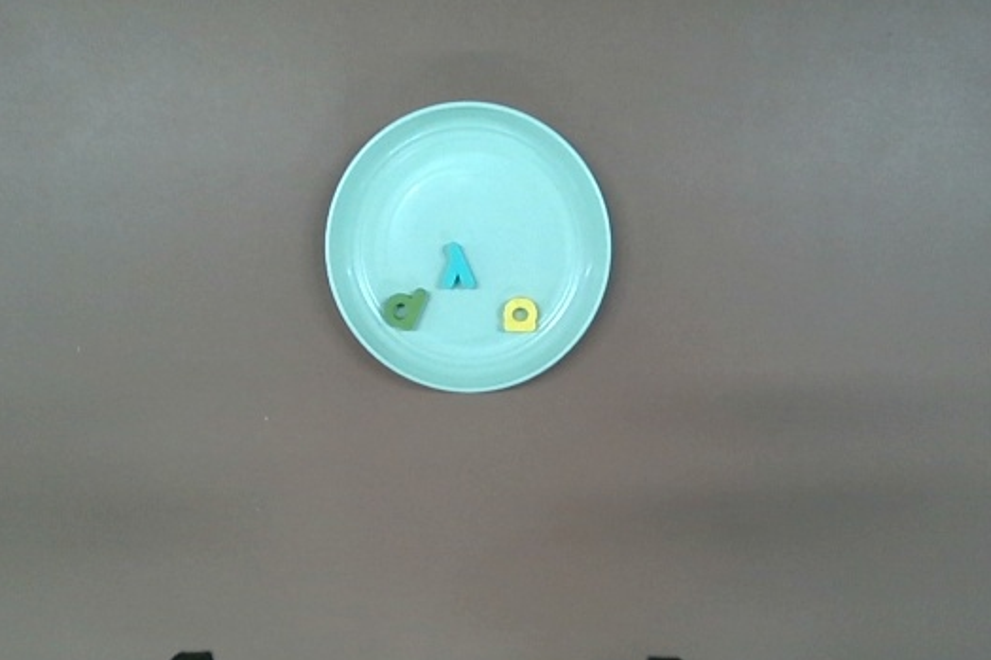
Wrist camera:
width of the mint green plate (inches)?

7.8 inches

